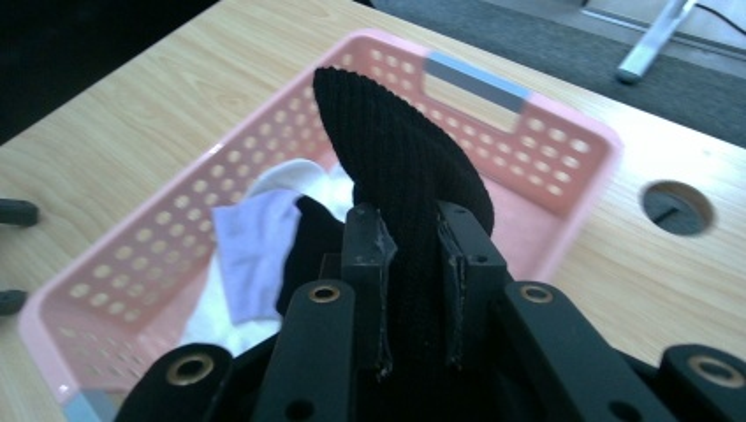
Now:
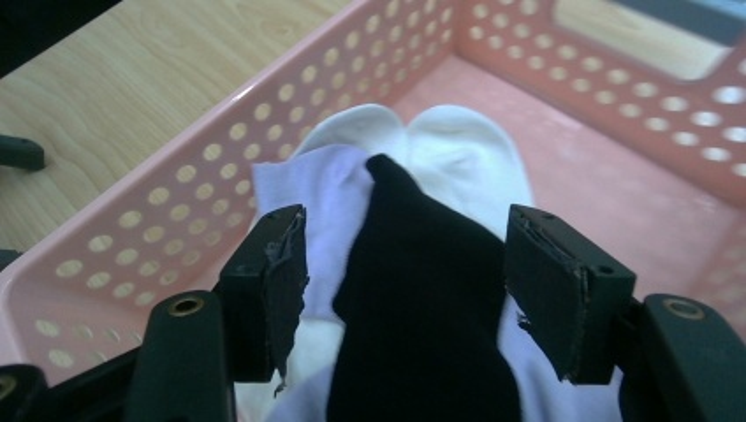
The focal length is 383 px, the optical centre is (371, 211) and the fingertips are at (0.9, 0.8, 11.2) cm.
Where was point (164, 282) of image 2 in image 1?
[147, 301]
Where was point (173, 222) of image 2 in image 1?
[154, 254]
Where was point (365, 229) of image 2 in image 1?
[294, 249]
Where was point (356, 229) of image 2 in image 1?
[289, 250]
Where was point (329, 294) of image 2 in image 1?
[273, 299]
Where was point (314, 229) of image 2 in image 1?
[260, 252]
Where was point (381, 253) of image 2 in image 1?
[306, 264]
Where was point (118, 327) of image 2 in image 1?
[112, 336]
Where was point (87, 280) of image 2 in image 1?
[91, 299]
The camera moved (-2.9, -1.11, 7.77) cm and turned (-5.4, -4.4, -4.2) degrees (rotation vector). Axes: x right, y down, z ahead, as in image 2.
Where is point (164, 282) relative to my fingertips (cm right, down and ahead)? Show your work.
Match in image 1: (147, 301)
Lens distortion: small
Corrected for the turn = (147, 301) rotated by (5.4, 4.4, 4.2) degrees = (184, 246)
Parallax in y = 246 - 282 = -36 px
Pixels from centre = 246 - 211 = 35 px
Depth = (focal length × move down - pixels from centre × move ahead) / parallax = (383 × (-1.11) - 35 × 7.77) / (-36) = (-425.13 - 271.95) / (-36) = -697.08 / (-36) = 19.4 cm
Right of the camera = (x - centre x) × depth / focal length = (164 - 371) × 19.4 / 383 = -10.5 cm
Down from the camera = (y - centre y) × depth / focal length = (282 - 211) × 19.4 / 383 = 3.6 cm
Offset = (right, down, depth) - fingertips = (-10.5, 3.6, 19.4) - (0.9, 0.8, 11.2) = (-11.4, 2.8, 8.2) cm
Would the fingertips close on that exact spot? no
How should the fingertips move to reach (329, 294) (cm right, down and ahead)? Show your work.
Match in image 1: (273, 299)
Lens distortion: small
Corrected for the turn = (273, 299) rotated by (5.4, 4.4, 4.2) degrees = (300, 255)
Parallax in y = 255 - 294 = -39 px
Pixels from centre = 255 - 211 = 44 px
Depth = (focal length × move down - pixels from centre × move ahead) / parallax = (383 × (-1.11) - 44 × 7.77) / (-39) = (-425.13 - 341.88) / (-39) = -767.01 / (-39) = 19.7 cm
Right of the camera = (x - centre x) × depth / focal length = (329 - 371) × 19.7 / 383 = -2.2 cm
Down from the camera = (y - centre y) × depth / focal length = (294 - 211) × 19.7 / 383 = 4.3 cm
Offset = (right, down, depth) - fingertips = (-2.2, 4.3, 19.7) - (0.9, 0.8, 11.2) = (-3.1, 3.5, 8.5) cm
Would the fingertips close on that exact spot? no
